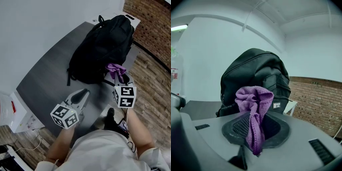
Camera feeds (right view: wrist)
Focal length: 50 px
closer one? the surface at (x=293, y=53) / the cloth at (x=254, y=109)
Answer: cloth at (x=254, y=109)
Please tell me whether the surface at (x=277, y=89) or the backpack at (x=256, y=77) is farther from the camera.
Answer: surface at (x=277, y=89)
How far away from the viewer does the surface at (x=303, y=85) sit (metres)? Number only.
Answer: 1.083
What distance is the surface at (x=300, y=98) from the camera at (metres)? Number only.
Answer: 1.101
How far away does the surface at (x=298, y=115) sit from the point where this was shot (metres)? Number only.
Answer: 1.049
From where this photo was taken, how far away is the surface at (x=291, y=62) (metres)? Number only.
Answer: 1.244
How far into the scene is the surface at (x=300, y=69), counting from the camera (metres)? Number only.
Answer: 1.064
